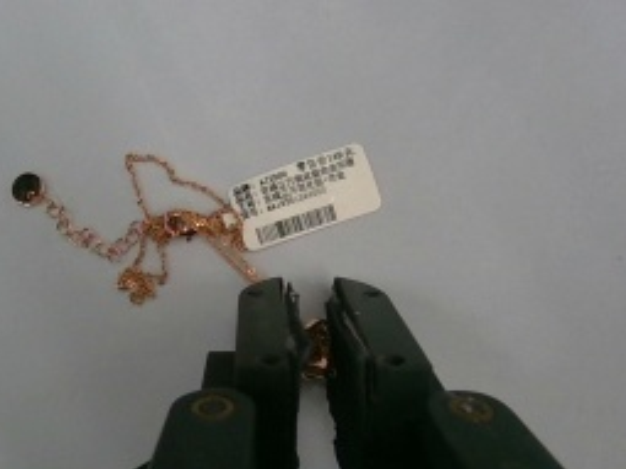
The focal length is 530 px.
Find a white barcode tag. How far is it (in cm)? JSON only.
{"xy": [308, 195], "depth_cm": 11.4}
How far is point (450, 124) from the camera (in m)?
0.114
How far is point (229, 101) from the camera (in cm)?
11.5
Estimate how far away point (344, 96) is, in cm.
11.5
